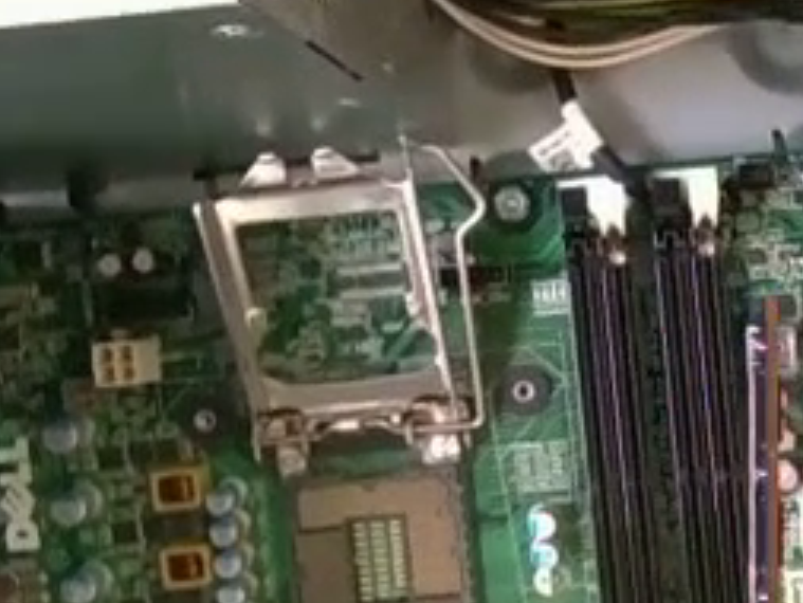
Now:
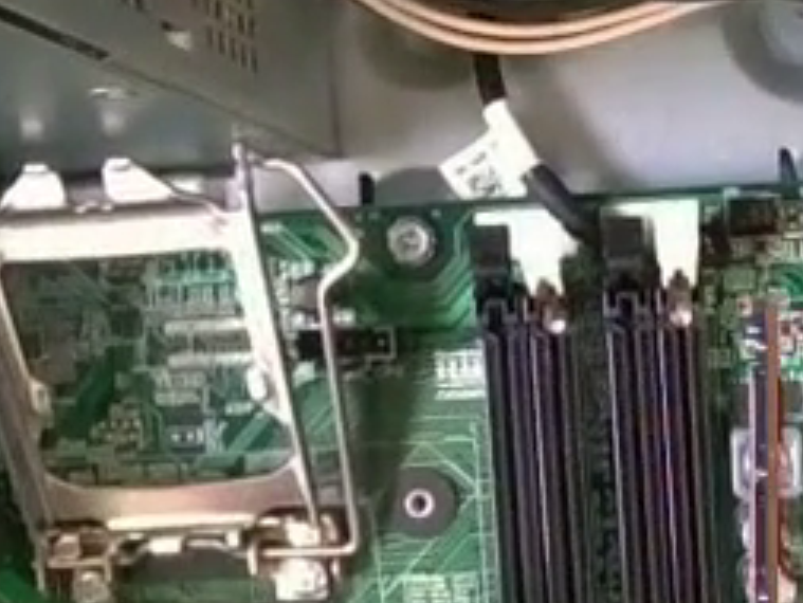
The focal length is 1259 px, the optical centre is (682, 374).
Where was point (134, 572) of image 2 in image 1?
[320, 447]
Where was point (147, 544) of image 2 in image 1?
[334, 424]
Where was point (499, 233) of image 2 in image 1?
[579, 193]
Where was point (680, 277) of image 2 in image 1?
[706, 220]
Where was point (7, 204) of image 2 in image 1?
[247, 182]
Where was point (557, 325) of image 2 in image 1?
[619, 258]
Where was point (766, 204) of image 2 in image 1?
[764, 168]
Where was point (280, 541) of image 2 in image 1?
[427, 420]
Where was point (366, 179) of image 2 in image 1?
[475, 160]
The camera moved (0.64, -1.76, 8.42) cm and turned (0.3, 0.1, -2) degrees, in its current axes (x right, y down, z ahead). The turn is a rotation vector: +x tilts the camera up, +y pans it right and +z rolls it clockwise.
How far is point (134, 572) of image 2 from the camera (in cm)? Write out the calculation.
Same point in image 1: (320, 447)
Lens distortion: small
Corrected for the turn = (320, 447) rotated by (-0.3, -0.1, 2) degrees = (315, 441)
Parallax in x = 315 - 134 = 181 px
Pixels from centre = 315 - 682 = -367 px
Depth = (focal length × move right - pixels from centre × move ahead) / parallax = (1259 × 0.64 - (-367) × 8.42) / 181 = (805.76 - (-3090.14)) / 181 = 3895.9 / 181 = 21.5 cm
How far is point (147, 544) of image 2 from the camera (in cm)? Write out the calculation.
Same point in image 1: (334, 424)
Lens distortion: small
Corrected for the turn = (334, 424) rotated by (-0.3, -0.1, 2) degrees = (330, 418)
Parallax in x = 330 - 147 = 183 px
Pixels from centre = 330 - 682 = -352 px
Depth = (focal length × move right - pixels from centre × move ahead) / parallax = (1259 × 0.64 - (-352) × 8.42) / 183 = (805.76 - (-2963.84)) / 183 = 3769.6 / 183 = 20.6 cm
